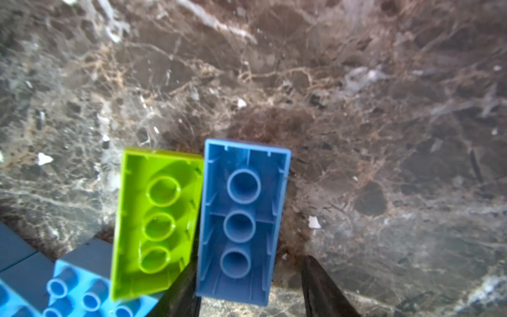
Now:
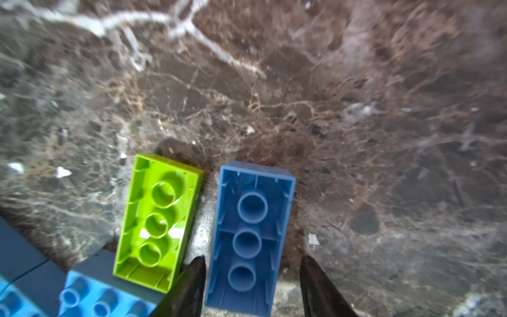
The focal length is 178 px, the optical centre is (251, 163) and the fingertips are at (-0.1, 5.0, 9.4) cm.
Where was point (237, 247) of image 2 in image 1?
[229, 230]
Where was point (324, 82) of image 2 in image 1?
[323, 44]
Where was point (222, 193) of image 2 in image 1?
[209, 171]
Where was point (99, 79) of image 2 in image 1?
[74, 54]
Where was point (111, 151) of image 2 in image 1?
[93, 133]
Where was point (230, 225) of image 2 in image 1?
[222, 208]
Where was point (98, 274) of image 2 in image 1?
[87, 264]
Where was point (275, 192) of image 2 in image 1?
[269, 169]
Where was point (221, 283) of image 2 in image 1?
[215, 270]
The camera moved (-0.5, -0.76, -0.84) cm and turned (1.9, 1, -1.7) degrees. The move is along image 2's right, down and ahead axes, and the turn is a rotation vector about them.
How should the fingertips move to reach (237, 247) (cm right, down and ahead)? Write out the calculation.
Match in image 1: (229, 230)
Lens distortion: small
Corrected for the turn = (229, 230) rotated by (-1.9, -1, 1.7) degrees = (223, 236)
Parallax in x = 223 − 237 = -14 px
Pixels from centre = 223 − 251 = -28 px
Depth = (focal length × move right − pixels from centre × move ahead) / parallax = (178 × (-0.5) − (-28) × (-0.84)) / (-14) = (-89 − 23.52) / (-14) = -112.52 / (-14) = 8.0 cm
Right of the camera ≈ -0.6 cm
Down from the camera ≈ 3.5 cm
From the fingertips = (right, down, depth) − fingertips = (-0.6, 3.5, 8.0) − (-0.1, 5.0, 9.4) = (-0.5, -1.5, -1.4) cm
Between the fingers? no
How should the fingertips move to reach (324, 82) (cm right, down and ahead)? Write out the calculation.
Match in image 1: (323, 44)
Lens distortion: small
Corrected for the turn = (323, 44) rotated by (-1.9, -1, 1.7) degrees = (321, 55)
Parallax in y = 55 − 82 = -27 px
Pixels from centre = 55 − 163 = -108 px
Depth = (focal length × move down − pixels from centre × move ahead) / parallax = (178 × (-0.76) − (-108) × (-0.84)) / (-27) = (-135.28 − 90.72) / (-27) = -226 / (-27) = 8.4 cm
Right of the camera ≈ 3.4 cm
Down from the camera ≈ -3.6 cm
From the fingertips = (right, down, depth) − fingertips = (3.4, -3.6, 8.4) − (-0.1, 5.0, 9.4) = (3.5, -8.6, -1.0) cm
Between the fingers? no
